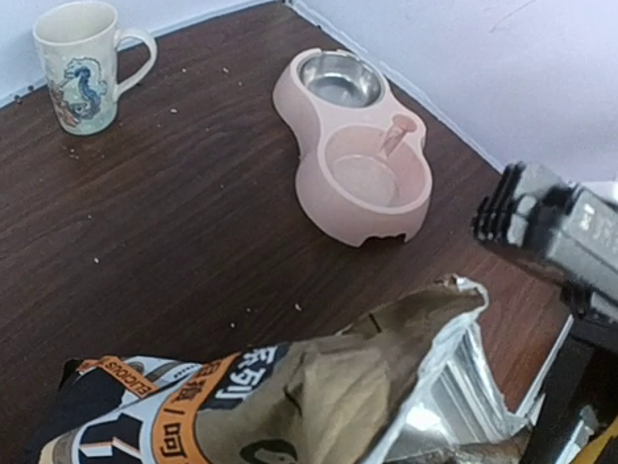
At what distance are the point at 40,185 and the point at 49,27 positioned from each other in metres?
0.177

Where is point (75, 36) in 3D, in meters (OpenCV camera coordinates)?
(-0.265, -0.227, 0.427)

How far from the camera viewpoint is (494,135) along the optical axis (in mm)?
660

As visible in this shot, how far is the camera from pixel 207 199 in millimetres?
472

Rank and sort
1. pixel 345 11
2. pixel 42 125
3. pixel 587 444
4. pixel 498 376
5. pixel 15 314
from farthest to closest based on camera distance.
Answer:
pixel 345 11
pixel 42 125
pixel 498 376
pixel 15 314
pixel 587 444

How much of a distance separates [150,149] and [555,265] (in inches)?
18.94

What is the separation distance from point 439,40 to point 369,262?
404mm

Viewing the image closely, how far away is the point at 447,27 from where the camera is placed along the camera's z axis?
62.0 centimetres

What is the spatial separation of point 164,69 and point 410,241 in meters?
0.409

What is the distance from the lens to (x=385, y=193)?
1.709 ft

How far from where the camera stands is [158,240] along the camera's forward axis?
0.432m

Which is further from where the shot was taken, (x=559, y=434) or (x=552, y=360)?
(x=552, y=360)

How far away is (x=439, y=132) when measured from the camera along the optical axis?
0.637 metres

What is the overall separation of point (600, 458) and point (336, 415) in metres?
0.095

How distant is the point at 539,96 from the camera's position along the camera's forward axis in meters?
0.573

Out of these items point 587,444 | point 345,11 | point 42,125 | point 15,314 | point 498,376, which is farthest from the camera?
point 345,11

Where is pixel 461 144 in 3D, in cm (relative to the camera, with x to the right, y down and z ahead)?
(22.8, -13.4, 63.1)

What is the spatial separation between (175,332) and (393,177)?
312mm

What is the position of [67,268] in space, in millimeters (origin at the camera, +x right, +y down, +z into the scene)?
(-238, 32, 392)

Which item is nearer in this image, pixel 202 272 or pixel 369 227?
pixel 202 272

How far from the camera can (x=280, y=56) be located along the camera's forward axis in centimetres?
64.7

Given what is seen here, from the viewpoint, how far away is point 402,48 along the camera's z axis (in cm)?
69.7
